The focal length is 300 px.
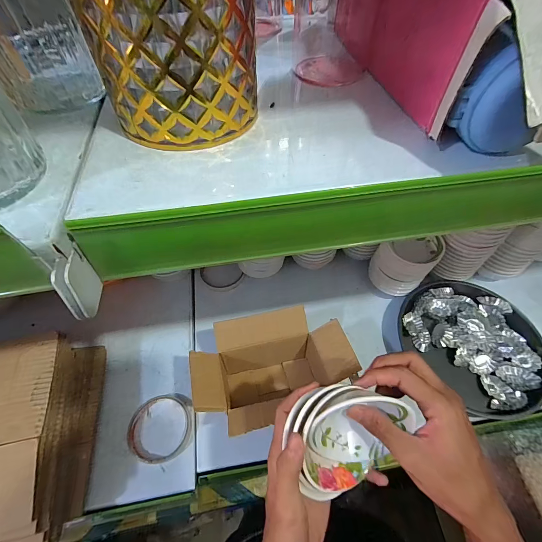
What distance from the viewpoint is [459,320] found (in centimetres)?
48.7

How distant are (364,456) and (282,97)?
314 millimetres

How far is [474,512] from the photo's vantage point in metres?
0.218

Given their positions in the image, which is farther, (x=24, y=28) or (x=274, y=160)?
(x=24, y=28)

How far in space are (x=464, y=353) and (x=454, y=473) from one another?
30.2 cm

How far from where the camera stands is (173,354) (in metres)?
0.484

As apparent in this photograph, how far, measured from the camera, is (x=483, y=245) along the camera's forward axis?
18.28 inches

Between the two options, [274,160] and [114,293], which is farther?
[114,293]

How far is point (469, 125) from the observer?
0.172m

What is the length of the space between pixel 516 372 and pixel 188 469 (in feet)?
1.606

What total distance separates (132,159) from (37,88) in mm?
141

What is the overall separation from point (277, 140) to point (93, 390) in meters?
0.434

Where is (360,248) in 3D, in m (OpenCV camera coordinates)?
(0.163, -0.041, 0.547)

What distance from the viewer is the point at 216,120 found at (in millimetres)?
186

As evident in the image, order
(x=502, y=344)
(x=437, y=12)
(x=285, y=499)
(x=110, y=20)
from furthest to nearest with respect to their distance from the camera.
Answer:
(x=502, y=344)
(x=285, y=499)
(x=437, y=12)
(x=110, y=20)

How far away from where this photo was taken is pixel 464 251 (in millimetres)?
474

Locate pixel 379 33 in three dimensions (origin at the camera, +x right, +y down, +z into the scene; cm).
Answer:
(8.6, -18.8, 23.7)

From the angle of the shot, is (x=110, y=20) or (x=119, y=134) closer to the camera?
(x=110, y=20)

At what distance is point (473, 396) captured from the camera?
447 millimetres

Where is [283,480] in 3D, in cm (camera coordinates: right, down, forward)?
(0.9, 15.7, 22.5)

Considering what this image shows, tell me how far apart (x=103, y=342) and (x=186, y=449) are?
0.739ft

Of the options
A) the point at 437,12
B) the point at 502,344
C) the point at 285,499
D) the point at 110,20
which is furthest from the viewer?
the point at 502,344

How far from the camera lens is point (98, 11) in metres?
0.143
